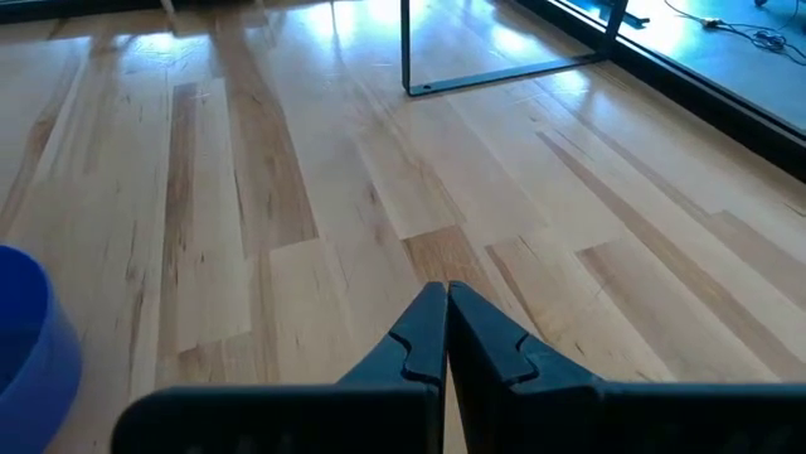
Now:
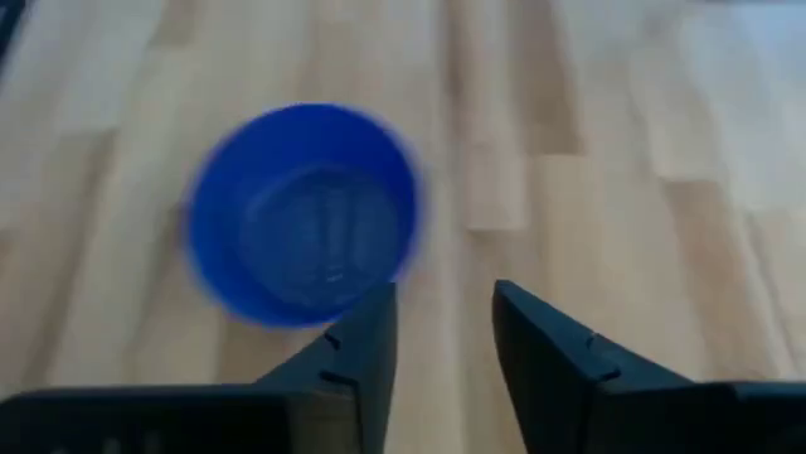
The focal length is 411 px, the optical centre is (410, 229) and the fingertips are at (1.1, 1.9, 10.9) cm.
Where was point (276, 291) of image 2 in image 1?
out of view
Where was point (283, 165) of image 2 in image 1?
out of view
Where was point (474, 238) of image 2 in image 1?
[180, 361]
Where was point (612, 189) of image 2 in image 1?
[349, 263]
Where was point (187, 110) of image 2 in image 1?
out of view
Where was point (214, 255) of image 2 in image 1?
out of view
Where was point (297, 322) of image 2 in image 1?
out of view
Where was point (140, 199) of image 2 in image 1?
out of view
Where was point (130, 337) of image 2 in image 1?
out of view
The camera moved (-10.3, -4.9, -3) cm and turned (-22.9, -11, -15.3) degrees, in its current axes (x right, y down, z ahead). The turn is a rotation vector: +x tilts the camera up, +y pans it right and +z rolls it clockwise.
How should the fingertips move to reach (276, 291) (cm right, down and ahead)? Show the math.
In image 1: out of view, so can't triangulate
Depth ≈ 22.6 cm
Right of the camera = (x − centre x) × depth ÷ focal length = (276 − 410) × 22.6 ÷ 411 = -7.4 cm
Down from the camera = (y − centre y) × depth ÷ focal length = (291 − 229) × 22.6 ÷ 411 = 3.4 cm
From the fingertips = (right, down, depth) − fingertips = (-7.4, 3.4, 22.6) − (1.1, 1.9, 10.9) = (-8.5, 1.5, 11.7) cm
Between the fingers? no
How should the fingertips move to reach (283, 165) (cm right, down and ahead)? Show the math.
In image 1: out of view, so can't triangulate
Depth ≈ 24.6 cm
Right of the camera = (x − centre x) × depth ÷ focal length = (283 − 410) × 24.6 ÷ 411 = -7.6 cm
Down from the camera = (y − centre y) × depth ÷ focal length = (165 − 229) × 24.6 ÷ 411 = -3.8 cm
From the fingertips = (right, down, depth) − fingertips = (-7.6, -3.8, 24.6) − (1.1, 1.9, 10.9) = (-8.7, -5.7, 13.7) cm
Between the fingers? no
